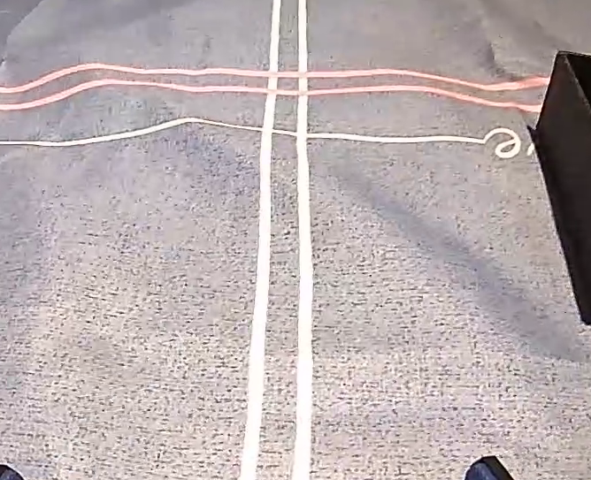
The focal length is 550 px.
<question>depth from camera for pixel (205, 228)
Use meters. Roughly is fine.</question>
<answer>0.18 m</answer>
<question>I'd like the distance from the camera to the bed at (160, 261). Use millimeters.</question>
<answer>172 mm</answer>
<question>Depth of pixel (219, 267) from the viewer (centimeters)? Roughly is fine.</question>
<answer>17 cm</answer>
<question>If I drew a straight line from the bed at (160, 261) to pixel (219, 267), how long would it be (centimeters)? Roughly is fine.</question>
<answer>2 cm</answer>
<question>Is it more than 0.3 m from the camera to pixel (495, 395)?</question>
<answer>no</answer>
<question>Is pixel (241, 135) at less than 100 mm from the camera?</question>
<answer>no</answer>
